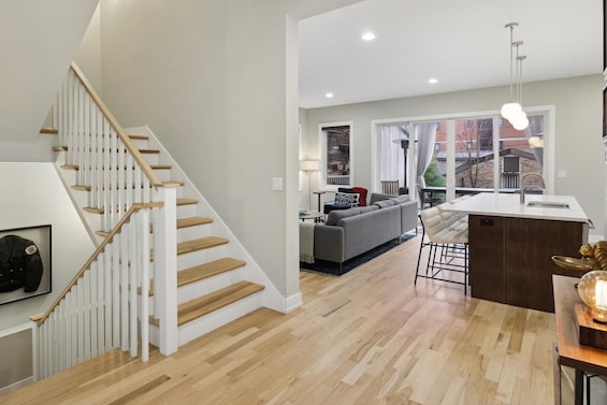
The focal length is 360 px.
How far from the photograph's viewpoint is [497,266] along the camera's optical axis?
3.35 metres

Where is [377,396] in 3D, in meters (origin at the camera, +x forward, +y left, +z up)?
(2.00, -0.42, -1.09)

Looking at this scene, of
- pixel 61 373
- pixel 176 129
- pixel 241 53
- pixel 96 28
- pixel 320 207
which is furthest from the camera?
pixel 320 207

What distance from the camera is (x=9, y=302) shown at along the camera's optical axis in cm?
432

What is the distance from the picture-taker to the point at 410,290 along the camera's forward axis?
376 centimetres

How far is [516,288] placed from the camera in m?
3.28

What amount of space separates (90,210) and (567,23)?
514cm

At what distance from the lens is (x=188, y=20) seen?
392 cm

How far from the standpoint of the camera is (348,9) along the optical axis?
11.5 feet

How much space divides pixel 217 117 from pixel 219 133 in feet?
0.56

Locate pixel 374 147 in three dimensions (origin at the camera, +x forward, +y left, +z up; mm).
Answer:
(8050, -1617, 1248)

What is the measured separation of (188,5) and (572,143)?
6165mm

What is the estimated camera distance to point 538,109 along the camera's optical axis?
602 cm

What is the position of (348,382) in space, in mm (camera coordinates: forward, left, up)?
(2141, -272, -1080)

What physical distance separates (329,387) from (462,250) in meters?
4.05

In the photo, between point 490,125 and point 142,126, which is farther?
point 490,125

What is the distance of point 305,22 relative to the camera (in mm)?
3817

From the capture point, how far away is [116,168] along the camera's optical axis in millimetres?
3056

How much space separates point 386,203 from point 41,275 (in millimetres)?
4764

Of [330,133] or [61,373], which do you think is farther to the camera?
[330,133]

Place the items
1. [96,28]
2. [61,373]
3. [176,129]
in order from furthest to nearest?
[96,28] > [176,129] > [61,373]

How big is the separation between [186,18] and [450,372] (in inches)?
164

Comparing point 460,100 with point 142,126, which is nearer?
point 142,126
